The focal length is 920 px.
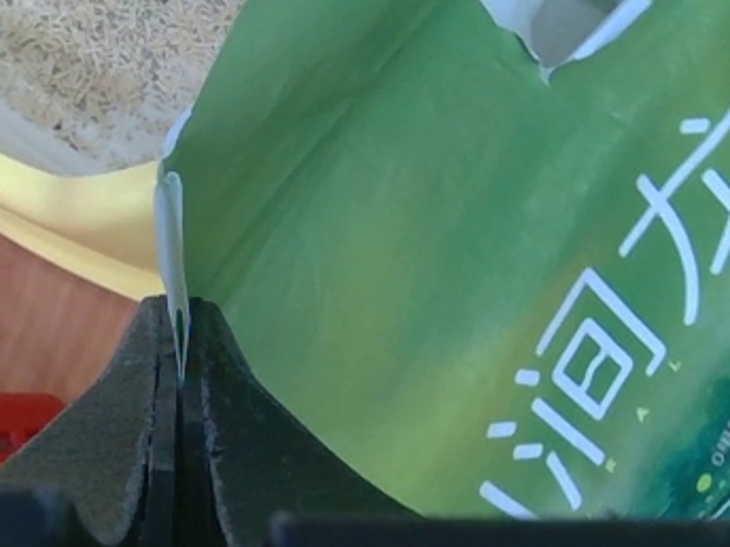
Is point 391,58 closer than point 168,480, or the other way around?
point 168,480

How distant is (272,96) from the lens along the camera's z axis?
150mm

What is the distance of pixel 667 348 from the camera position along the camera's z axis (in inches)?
8.98

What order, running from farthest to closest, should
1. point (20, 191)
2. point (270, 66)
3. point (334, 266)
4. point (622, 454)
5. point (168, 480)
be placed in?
1. point (20, 191)
2. point (622, 454)
3. point (334, 266)
4. point (270, 66)
5. point (168, 480)

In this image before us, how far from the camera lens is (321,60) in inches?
6.19

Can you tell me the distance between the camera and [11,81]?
1.405 ft

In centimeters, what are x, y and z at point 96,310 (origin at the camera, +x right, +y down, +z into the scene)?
(-12.8, 1.8, 42.7)

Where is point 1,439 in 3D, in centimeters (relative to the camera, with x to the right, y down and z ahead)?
(-14.7, 6.8, 35.6)

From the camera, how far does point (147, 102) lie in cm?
41.8

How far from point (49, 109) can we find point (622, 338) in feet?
1.010

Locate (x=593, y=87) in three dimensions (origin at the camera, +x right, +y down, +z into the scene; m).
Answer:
(0.045, -0.038, 0.196)

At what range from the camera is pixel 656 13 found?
19.7cm

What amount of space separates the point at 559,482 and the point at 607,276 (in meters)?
0.047

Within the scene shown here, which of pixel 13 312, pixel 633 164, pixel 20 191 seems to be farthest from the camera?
pixel 13 312

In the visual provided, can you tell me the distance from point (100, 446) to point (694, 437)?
0.626ft

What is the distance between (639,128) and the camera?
0.204 meters

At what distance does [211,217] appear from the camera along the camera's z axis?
143 mm

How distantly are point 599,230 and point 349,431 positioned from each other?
2.82 inches

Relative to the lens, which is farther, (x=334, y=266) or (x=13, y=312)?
(x=13, y=312)

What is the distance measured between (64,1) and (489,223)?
11.98 inches

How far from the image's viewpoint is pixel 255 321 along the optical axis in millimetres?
157

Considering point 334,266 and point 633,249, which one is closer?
point 334,266

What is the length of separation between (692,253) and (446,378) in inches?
2.70
